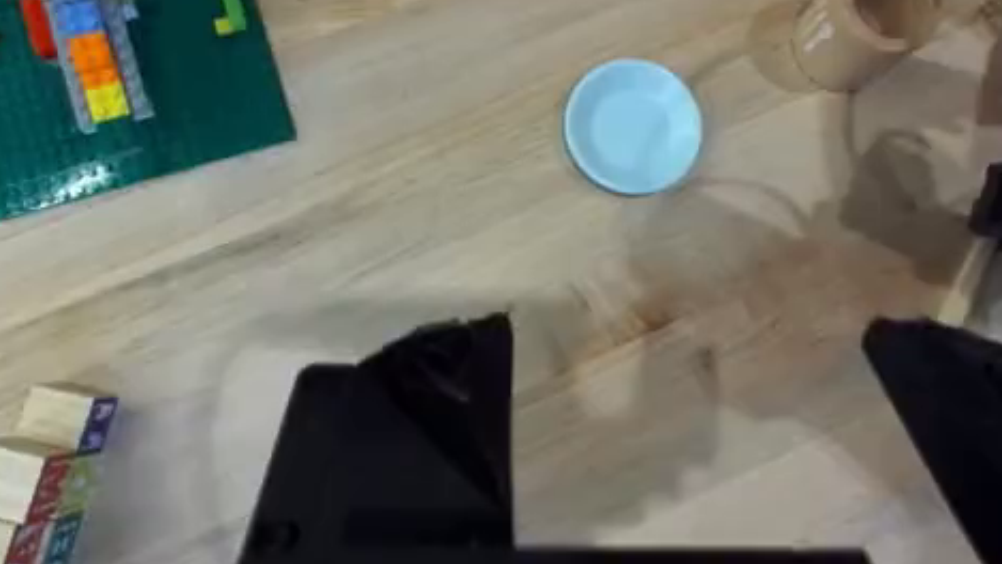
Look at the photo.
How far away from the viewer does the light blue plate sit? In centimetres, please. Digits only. 44.9
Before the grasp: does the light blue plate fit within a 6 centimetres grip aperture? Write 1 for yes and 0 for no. 0
